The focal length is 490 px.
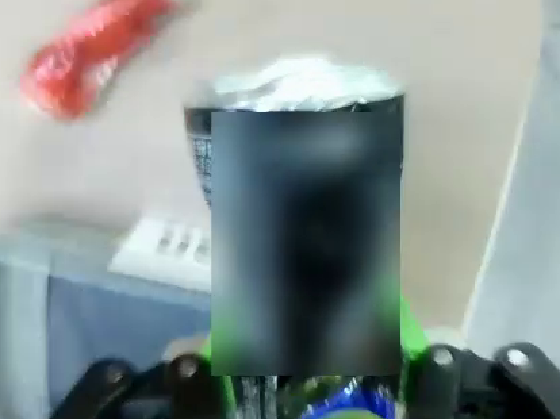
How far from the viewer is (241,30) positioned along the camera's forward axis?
32.2 centimetres

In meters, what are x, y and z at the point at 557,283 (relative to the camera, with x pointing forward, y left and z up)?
(1.181, -0.758, -0.214)

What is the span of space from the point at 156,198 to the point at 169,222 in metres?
0.022

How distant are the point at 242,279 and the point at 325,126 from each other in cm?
3.8

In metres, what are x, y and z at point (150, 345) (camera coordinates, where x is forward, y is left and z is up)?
(0.363, 0.101, -0.106)

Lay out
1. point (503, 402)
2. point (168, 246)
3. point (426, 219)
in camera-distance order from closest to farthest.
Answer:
point (503, 402)
point (168, 246)
point (426, 219)

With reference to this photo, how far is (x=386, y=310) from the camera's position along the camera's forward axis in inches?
4.12

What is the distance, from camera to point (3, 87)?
33.3 centimetres

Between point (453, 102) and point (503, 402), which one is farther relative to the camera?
point (453, 102)

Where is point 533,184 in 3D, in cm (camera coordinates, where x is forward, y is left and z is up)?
(113.5, -64.9, 5.7)

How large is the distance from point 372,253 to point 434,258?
0.865ft

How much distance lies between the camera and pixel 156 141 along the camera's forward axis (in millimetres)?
339

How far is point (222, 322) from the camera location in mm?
108

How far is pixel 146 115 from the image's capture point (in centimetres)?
33.5

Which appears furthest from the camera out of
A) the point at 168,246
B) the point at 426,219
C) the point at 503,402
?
the point at 426,219

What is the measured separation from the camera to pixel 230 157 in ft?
0.349

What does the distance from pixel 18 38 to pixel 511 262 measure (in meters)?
1.202

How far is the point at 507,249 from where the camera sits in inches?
45.90

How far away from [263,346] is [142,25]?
0.255 meters

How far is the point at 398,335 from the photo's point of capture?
105mm

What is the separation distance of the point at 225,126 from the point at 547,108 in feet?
4.058

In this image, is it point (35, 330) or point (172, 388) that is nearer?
point (172, 388)
